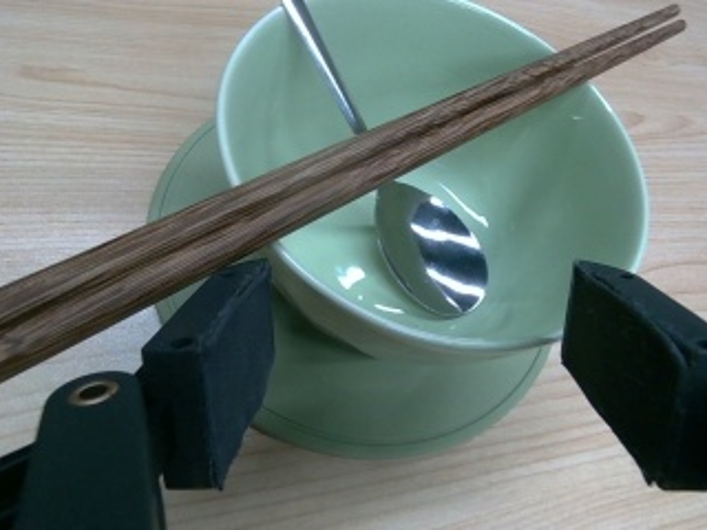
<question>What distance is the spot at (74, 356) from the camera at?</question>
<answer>14.6 centimeters</answer>
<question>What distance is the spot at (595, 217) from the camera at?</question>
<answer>14.5 centimeters</answer>
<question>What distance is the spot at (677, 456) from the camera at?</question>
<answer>6.7 centimeters</answer>
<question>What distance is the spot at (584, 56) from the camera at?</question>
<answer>15.3 centimeters</answer>
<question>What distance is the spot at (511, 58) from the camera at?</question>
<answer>16.1 centimeters</answer>
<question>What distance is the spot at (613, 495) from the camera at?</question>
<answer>16.3 centimeters</answer>
